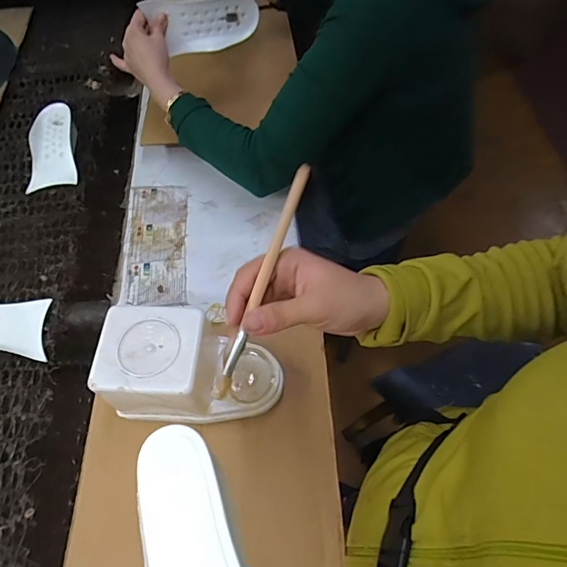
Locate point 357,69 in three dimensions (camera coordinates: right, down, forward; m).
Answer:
(0.092, -0.272, 0.560)

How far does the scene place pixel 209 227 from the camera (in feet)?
2.158

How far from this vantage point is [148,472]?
0.893 ft

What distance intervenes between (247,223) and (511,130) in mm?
1459

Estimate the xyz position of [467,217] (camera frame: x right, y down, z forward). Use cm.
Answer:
(76.4, -27.4, 185.4)

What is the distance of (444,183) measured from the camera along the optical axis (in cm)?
77.1

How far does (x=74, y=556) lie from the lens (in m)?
0.436

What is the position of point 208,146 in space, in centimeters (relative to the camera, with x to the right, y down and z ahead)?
(-10.8, -19.5, 61.1)

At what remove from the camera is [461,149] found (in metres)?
0.708

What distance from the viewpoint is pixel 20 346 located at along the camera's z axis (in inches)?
21.76

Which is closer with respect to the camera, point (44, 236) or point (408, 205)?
point (44, 236)

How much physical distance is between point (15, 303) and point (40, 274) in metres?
0.070

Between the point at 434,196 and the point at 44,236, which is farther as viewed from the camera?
the point at 434,196

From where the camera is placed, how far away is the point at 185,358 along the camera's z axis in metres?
0.433

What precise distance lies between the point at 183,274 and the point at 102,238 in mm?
408

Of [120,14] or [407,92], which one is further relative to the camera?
[120,14]

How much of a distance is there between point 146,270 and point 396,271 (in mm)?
397

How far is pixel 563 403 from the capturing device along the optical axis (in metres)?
0.225

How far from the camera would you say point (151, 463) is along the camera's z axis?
0.275m

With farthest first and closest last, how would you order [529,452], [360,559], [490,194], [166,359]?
[490,194], [166,359], [360,559], [529,452]

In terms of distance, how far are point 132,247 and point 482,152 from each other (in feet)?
5.031

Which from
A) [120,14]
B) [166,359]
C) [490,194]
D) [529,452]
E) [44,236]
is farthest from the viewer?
[490,194]

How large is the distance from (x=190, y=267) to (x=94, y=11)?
78.4cm
